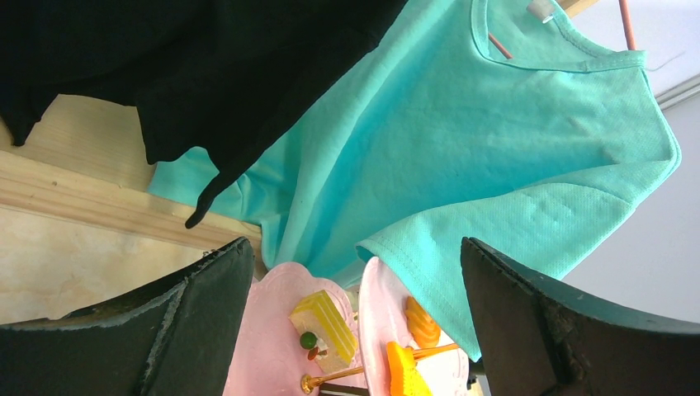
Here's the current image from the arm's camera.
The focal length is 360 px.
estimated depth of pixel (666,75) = 70.2 centimetres.
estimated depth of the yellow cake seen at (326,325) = 31.3 centimetres.
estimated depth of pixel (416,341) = 26.5 centimetres.
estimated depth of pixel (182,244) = 38.0 centimetres.
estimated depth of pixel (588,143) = 24.1 centimetres.
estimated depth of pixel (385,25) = 20.2 centimetres.
